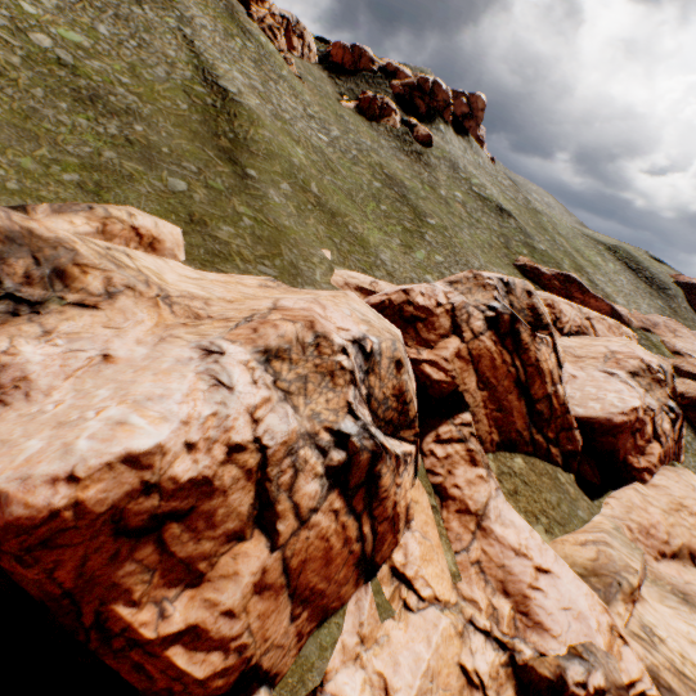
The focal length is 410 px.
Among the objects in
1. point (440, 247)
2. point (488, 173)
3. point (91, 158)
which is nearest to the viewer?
point (91, 158)

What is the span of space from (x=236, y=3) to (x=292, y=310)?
179 feet

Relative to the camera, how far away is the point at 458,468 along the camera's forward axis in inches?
818

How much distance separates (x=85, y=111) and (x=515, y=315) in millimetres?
29250

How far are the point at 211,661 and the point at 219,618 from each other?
0.95m

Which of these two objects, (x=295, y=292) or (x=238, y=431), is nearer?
(x=238, y=431)

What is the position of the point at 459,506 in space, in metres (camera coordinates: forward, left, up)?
(19.64, -5.41, -7.55)

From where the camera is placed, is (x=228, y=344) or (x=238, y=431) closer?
(x=238, y=431)

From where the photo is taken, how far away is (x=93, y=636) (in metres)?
9.47

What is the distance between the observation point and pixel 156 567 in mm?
10042

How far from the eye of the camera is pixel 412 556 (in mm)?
16781

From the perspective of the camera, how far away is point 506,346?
2487 centimetres

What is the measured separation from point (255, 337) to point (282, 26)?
61830mm

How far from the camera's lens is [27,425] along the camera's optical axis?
35.5ft

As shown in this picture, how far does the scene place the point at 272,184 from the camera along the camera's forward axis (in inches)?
1237

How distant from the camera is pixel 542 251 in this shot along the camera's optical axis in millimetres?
56373

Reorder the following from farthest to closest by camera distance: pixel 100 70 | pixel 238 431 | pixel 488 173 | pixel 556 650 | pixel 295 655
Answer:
pixel 488 173 → pixel 100 70 → pixel 556 650 → pixel 295 655 → pixel 238 431

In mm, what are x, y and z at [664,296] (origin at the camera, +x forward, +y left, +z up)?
(68517, -55512, 9082)

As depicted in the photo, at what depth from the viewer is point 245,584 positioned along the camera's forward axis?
35.4ft

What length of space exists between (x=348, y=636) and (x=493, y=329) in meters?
17.6

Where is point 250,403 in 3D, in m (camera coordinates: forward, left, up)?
(11.93, 2.74, -1.55)

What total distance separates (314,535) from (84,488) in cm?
633

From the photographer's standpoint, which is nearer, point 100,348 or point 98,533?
point 98,533
